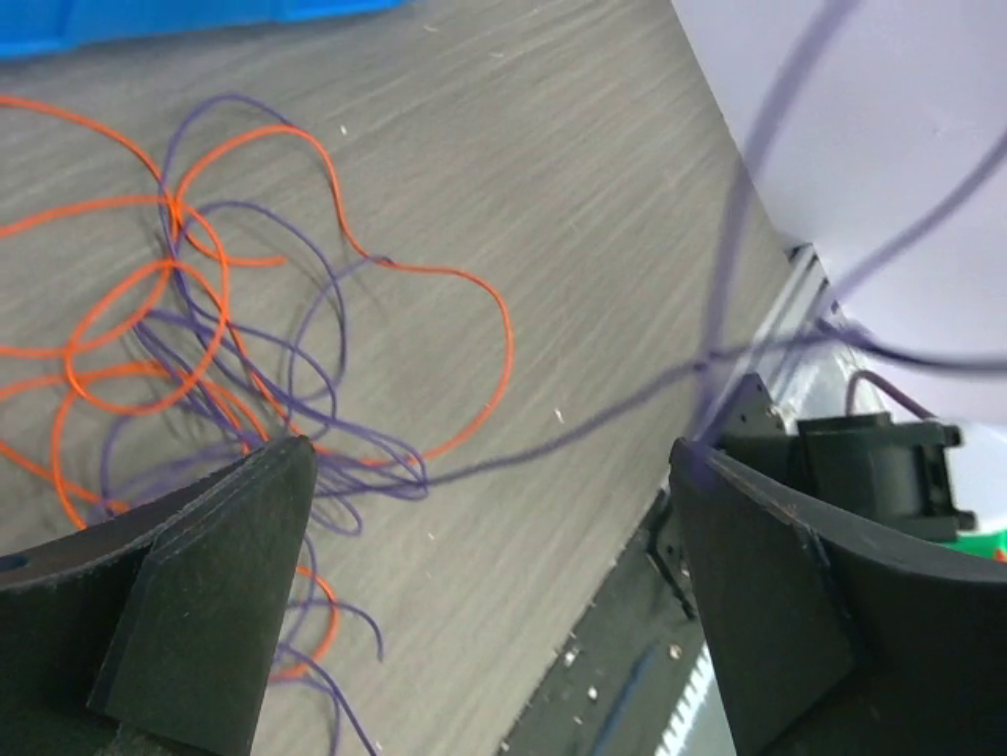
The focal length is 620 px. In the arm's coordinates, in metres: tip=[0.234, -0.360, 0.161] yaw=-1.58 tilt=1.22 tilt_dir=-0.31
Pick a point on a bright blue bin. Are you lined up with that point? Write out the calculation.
Bright blue bin: at (36, 27)
Going straight down, the gripper lands at: (278, 489)
Gap right in the image: about -0.103 m
Gap up in the image: about 0.140 m
Image right, in the arm's axes = (cos(yaw), sin(yaw)) = (cos(-1.58), sin(-1.58)) = (-0.009, -1.000)
Image up, in the arm's axes = (-sin(yaw), cos(yaw)) = (1.000, -0.009)
Move = gap right * image right + gap up * image up = -0.103 * (-0.009, -1.000) + 0.140 * (1.000, -0.009) = (0.141, 0.102) m
New position = tip + move = (0.234, -0.360) + (0.141, 0.102) = (0.375, -0.258) m
Distance to move = sqrt(0.141^2 + 0.102^2) = 0.174 m
Lined up (within 0.02 m)? 0.174 >= 0.02, so no
